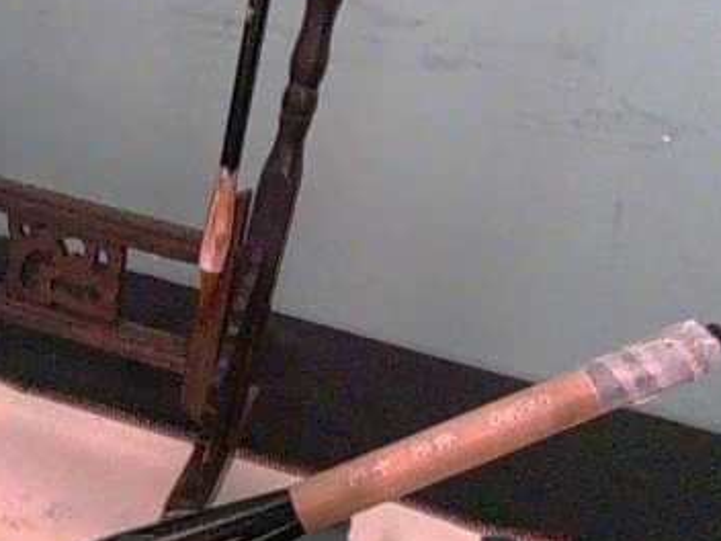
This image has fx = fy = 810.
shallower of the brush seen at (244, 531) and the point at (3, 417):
brush seen at (244, 531)
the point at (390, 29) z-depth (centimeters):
43.3
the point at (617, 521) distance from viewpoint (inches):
14.8
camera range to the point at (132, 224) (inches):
11.6
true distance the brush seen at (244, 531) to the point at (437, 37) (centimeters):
30.4
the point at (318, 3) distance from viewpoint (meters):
0.260
